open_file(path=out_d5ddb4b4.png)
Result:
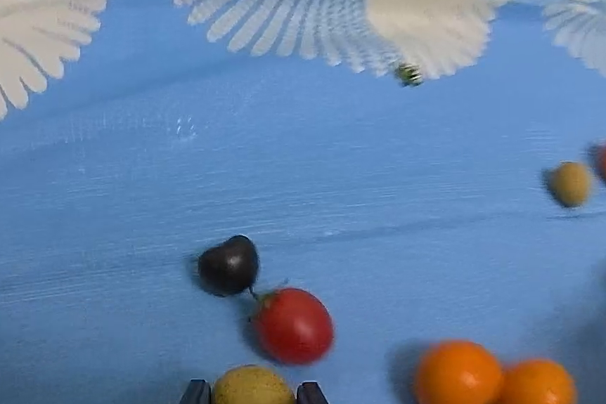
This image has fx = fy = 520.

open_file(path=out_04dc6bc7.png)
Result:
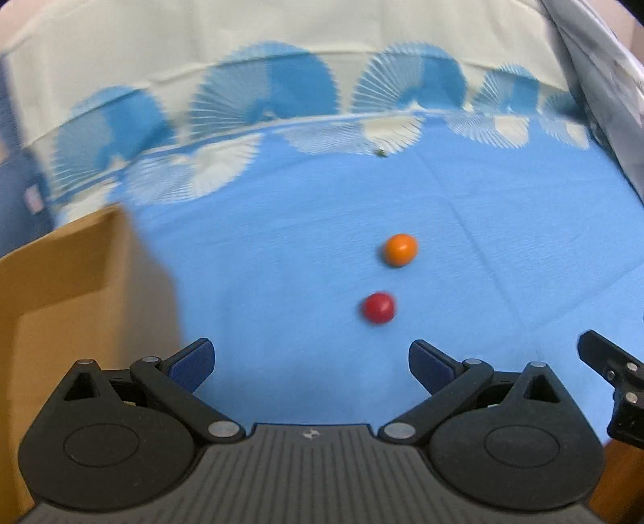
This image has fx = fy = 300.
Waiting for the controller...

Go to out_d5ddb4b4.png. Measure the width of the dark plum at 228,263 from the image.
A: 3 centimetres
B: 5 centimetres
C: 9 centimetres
A
